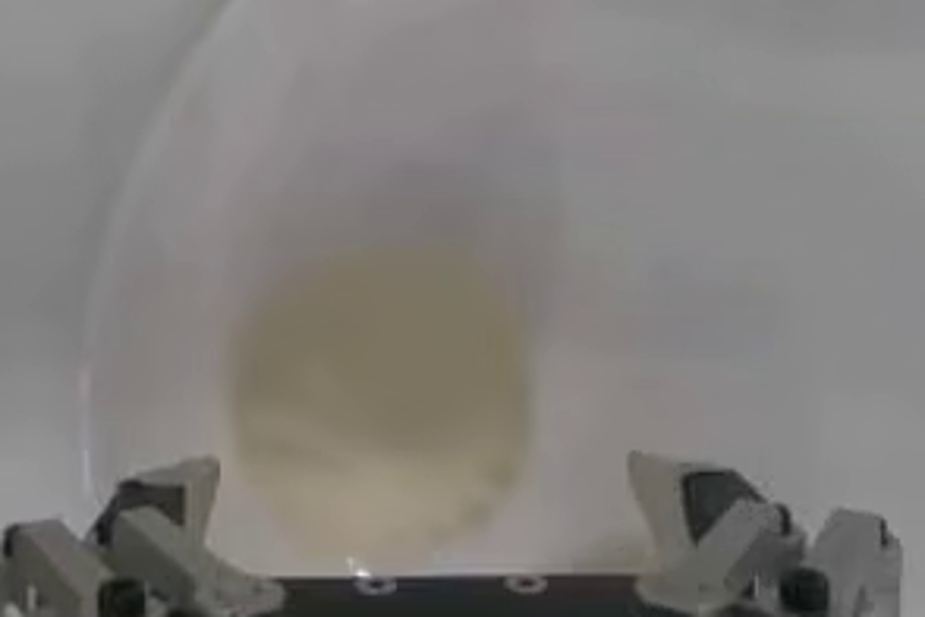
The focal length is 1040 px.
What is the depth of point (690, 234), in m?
0.290
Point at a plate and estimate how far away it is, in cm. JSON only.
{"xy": [876, 118], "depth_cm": 29.3}
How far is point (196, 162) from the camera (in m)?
0.256
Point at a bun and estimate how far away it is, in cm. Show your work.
Location: (379, 388)
Opposite edges: (379, 250), (379, 555)
Apparent size = 555 - 250 = 305 px
Physical size ≈ 7.8 cm
Depth = focal length × physical size / apparent size = 1040 × 7.8 / 305 = 26.6 cm
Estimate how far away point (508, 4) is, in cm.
27.2
